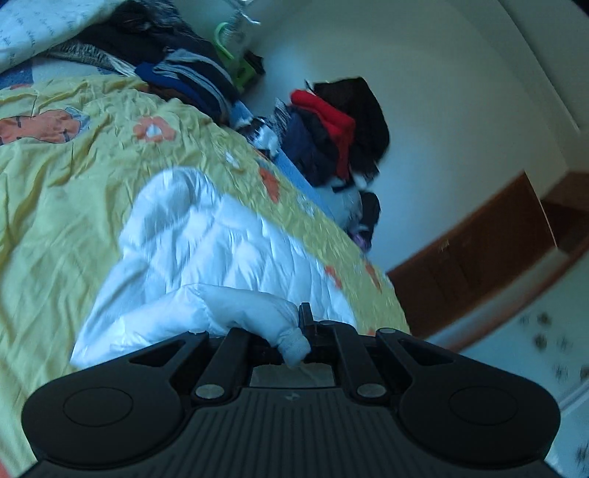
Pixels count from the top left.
the spot at 493,162 depth (from camera): 194.2 cm
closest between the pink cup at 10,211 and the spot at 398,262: Not found
the spot at 358,87 depth estimate: 176.3 cm
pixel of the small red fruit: Not visible
pixel of the white garment: 206,254
